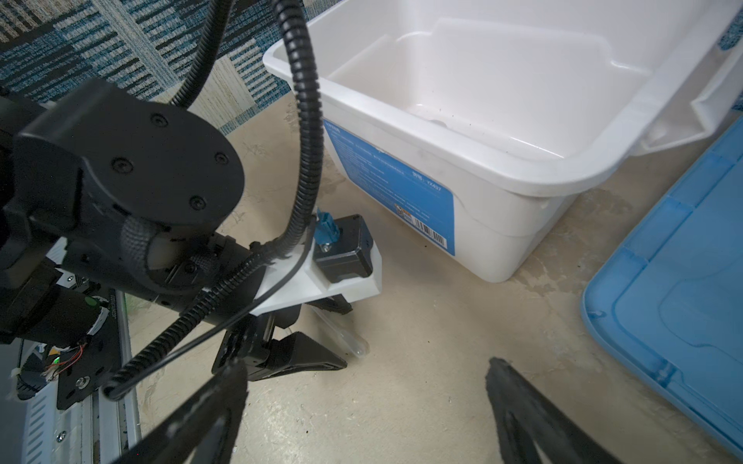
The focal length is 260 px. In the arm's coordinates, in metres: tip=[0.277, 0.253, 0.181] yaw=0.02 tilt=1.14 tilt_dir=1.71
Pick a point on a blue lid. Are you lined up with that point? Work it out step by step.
Blue lid: at (664, 294)
Where the gripper would land if lowered straight down: (413, 416)
Gap right in the picture ≈ 0.220 m
Gap up in the picture ≈ 0.075 m
Picture right, in the arm's axes = (cos(yaw), sin(yaw)) = (cos(0.02), sin(0.02)) = (1.000, 0.020)
Picture up, in the arm's axes = (-sin(yaw), cos(yaw)) = (-0.020, 1.000)
Move = gap right × picture right + gap up × picture up = 0.220 × (1.000, 0.020) + 0.075 × (-0.020, 1.000) = (0.218, 0.079) m
New position = tip + move = (0.277, 0.253) + (0.218, 0.079) = (0.495, 0.332) m
Distance to move = √(0.218² + 0.079²) = 0.232 m
Lined up (within 0.02 m)? 0.232 ≥ 0.02, so no
